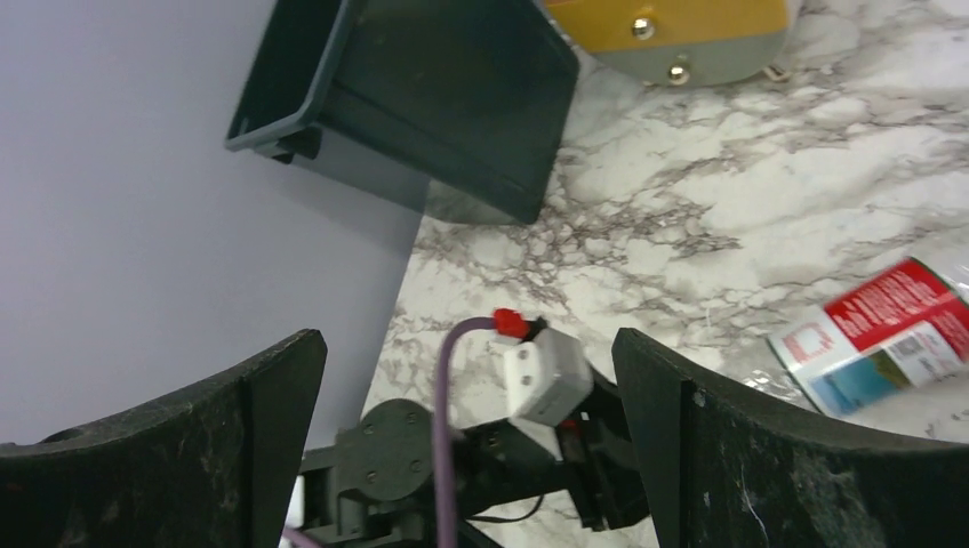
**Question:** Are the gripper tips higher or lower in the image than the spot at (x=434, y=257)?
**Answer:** lower

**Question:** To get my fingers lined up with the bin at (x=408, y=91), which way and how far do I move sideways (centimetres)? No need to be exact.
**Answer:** 7 cm left

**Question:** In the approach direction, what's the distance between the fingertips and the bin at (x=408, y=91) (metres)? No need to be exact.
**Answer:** ~0.38 m

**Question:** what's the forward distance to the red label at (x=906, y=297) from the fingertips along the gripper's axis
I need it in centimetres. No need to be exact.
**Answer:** ~8 cm

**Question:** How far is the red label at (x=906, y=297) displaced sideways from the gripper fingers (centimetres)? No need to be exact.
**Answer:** 24 cm right

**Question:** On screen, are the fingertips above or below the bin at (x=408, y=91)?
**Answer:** below

